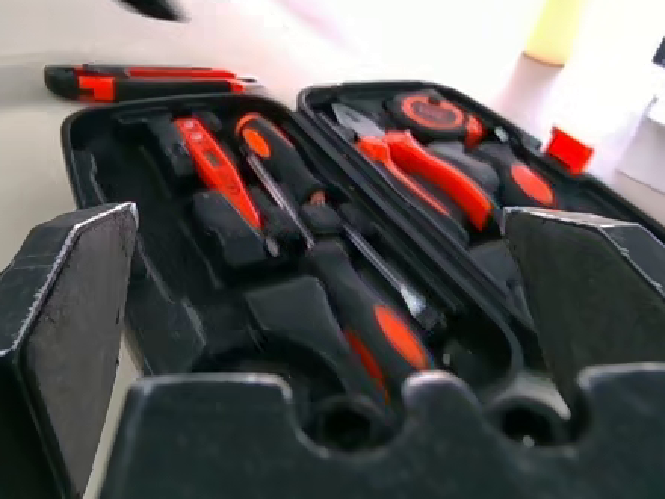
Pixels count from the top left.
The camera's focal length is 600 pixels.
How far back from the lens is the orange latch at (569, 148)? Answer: It's roughly 0.40 metres from the lens.
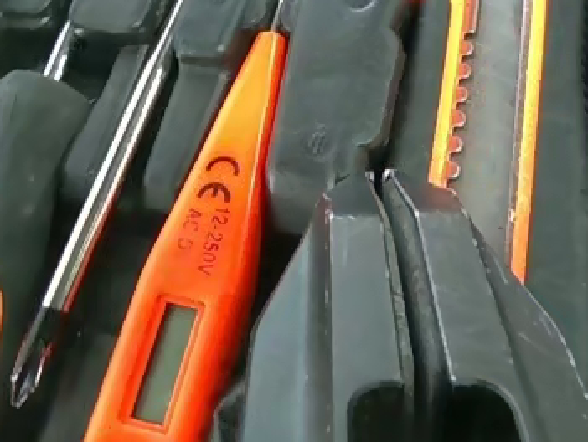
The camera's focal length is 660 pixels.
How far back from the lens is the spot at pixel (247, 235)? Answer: It's roughly 0.11 metres from the lens.
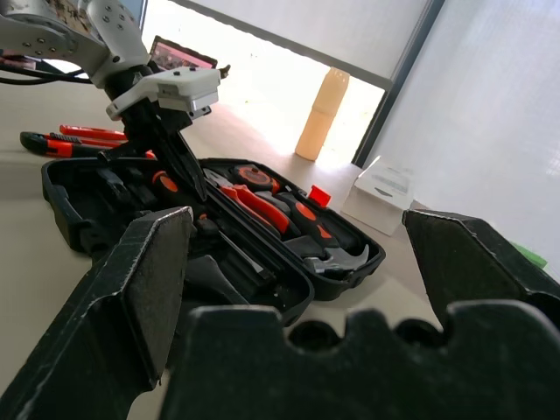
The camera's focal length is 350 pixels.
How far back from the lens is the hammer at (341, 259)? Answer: It's roughly 0.35 metres from the lens.
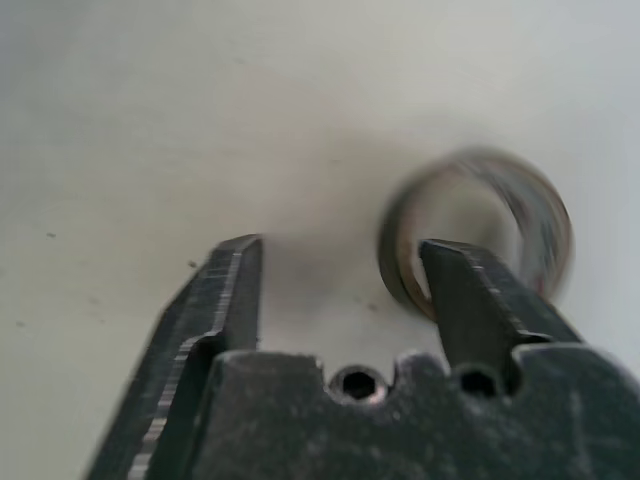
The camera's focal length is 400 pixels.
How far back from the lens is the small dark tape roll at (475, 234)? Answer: It's roughly 0.11 metres from the lens.
